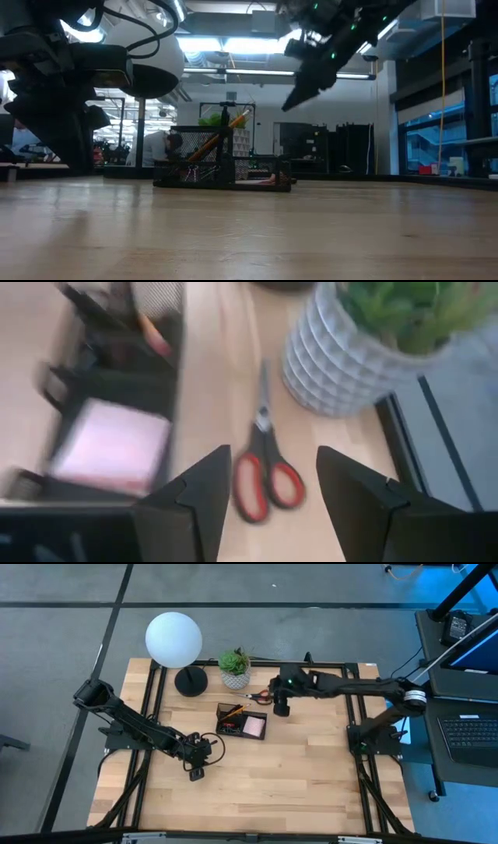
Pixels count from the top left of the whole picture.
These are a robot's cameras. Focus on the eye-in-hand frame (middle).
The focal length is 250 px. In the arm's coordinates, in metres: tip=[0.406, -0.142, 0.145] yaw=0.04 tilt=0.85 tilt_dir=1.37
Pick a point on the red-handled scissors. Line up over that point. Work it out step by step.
Red-handled scissors: pixel (265, 472)
Where the gripper would land: (218, 507)
Offset right in the picture ≈ 0.046 m
Offset up in the picture ≈ 0.035 m
Picture right, in the arm's axes = (cos(yaw), sin(yaw)) = (cos(0.04), sin(0.04)) = (0.999, 0.040)
Picture up, in the arm's axes = (-sin(yaw), cos(yaw)) = (-0.040, 0.999)
Move = offset right × picture right + offset up × picture up = 0.046 × (0.999, 0.040) + 0.035 × (-0.040, 0.999) = (0.045, 0.037) m
New position = tip + move = (0.406, -0.142) + (0.045, 0.037) = (0.451, -0.105) m
Length of the move = √(0.045² + 0.037²) = 0.058 m
Lined up already (within 0.02 m)? 0.058 ≥ 0.02, so no
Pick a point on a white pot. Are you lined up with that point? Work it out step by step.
White pot: pixel (342, 360)
Where the gripper would land: (218, 507)
Offset right in the picture ≈ 0.086 m
Offset up in the picture ≈ 0.111 m
Picture right, in the arm's axes = (cos(yaw), sin(yaw)) = (cos(0.04), sin(0.04)) = (0.999, 0.040)
Picture up, in the arm's axes = (-sin(yaw), cos(yaw)) = (-0.040, 0.999)
Move = offset right × picture right + offset up × picture up = 0.086 × (0.999, 0.040) + 0.111 × (-0.040, 0.999) = (0.081, 0.114) m
New position = tip + move = (0.406, -0.142) + (0.081, 0.114) = (0.487, -0.028) m
Length of the move = √(0.081² + 0.114²) = 0.140 m
Lined up (within 0.02 m)? 0.140 ≥ 0.02, so no
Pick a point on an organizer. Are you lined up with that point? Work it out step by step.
Organizer: pixel (116, 383)
Where the gripper would land: (218, 507)
Offset right in the picture ≈ -0.112 m
Offset up in the picture ≈ 0.117 m
Picture right, in the arm's axes = (cos(yaw), sin(yaw)) = (cos(0.04), sin(0.04)) = (0.999, 0.040)
Picture up, in the arm's axes = (-sin(yaw), cos(yaw)) = (-0.040, 0.999)
Move = offset right × picture right + offset up × picture up = -0.112 × (0.999, 0.040) + 0.117 × (-0.040, 0.999) = (-0.117, 0.112) m
New position = tip + move = (0.406, -0.142) + (-0.117, 0.112) = (0.289, -0.030) m
Length of the move = √((-0.117)² + 0.112²) = 0.162 m
Lined up (within 0.02 m)? 0.162 ≥ 0.02, so no
